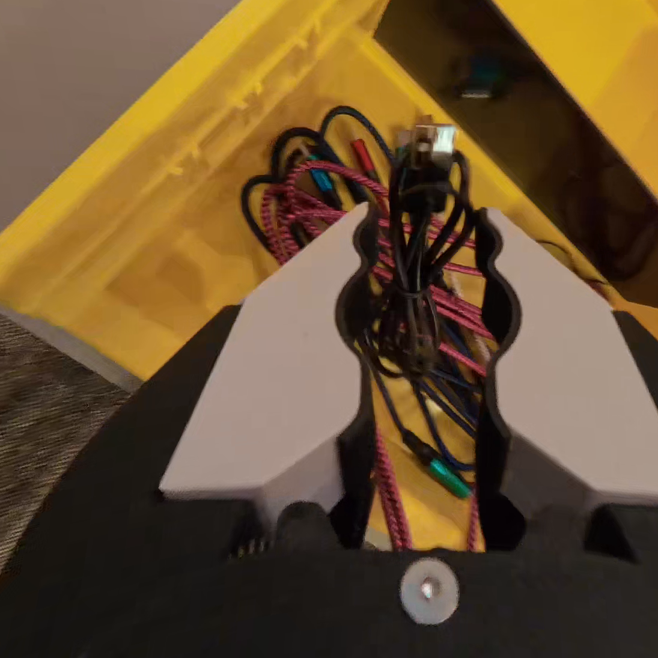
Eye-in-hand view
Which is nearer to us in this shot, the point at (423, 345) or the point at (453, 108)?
The point at (423, 345)
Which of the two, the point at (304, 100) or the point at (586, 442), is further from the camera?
The point at (304, 100)
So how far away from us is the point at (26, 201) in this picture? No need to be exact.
Approx. 19 cm
